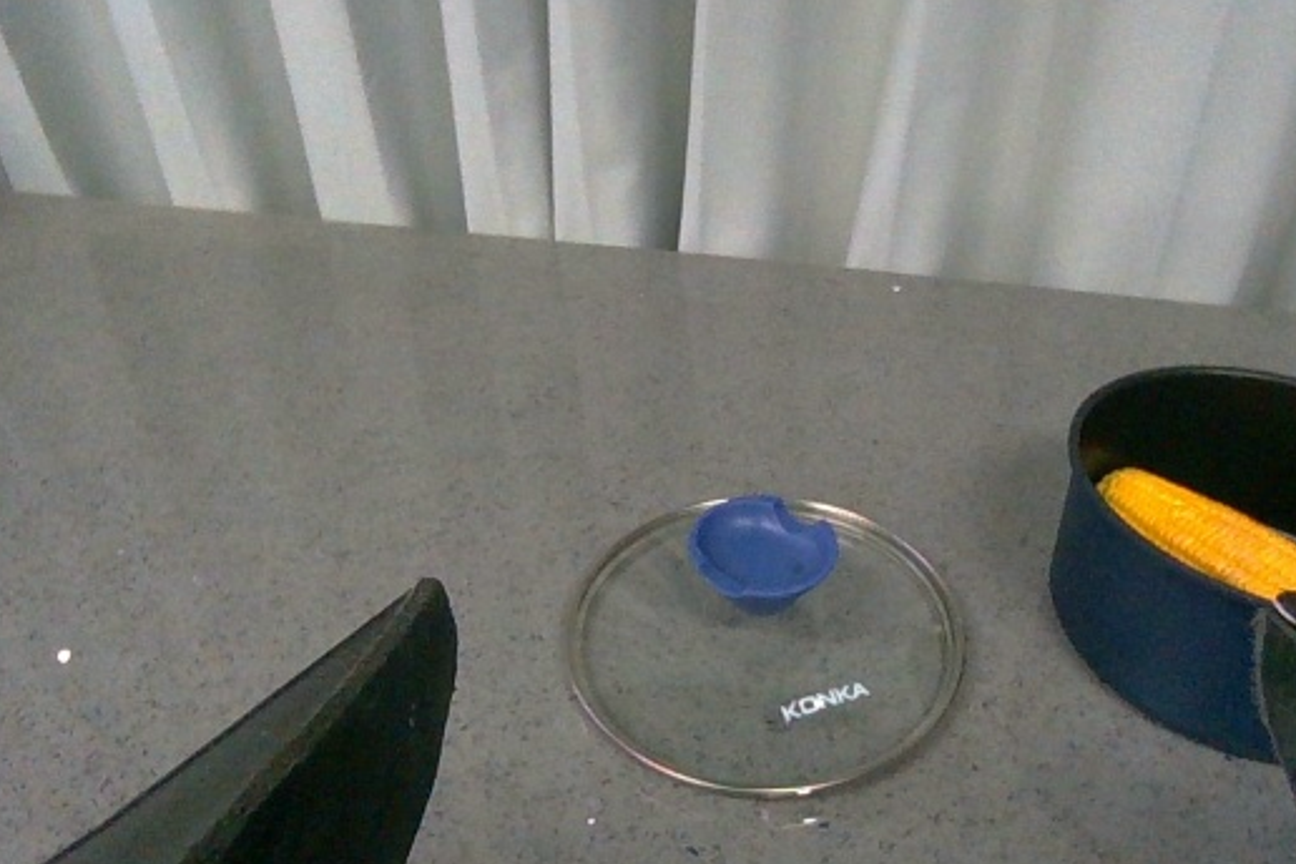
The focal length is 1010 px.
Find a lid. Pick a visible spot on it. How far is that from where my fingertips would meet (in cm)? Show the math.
Where the fingertips would meet: pixel (842, 622), depth ≈ 10.2 cm
Lid: pixel (769, 646), depth ≈ 42.4 cm
Forward = object depth - fingertip depth = 42.4 - 10.2 = 32.2 cm
Right of the fingertips ≈ -0.2 cm
Down from the fingertips ≈ 7.8 cm
Distance = √(forward² + right² + down²) = √(32.2² + (-0.2)² + 7.8²) = 33.1 cm
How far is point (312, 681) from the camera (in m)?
0.082
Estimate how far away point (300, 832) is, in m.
0.073
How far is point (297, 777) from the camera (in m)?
0.072
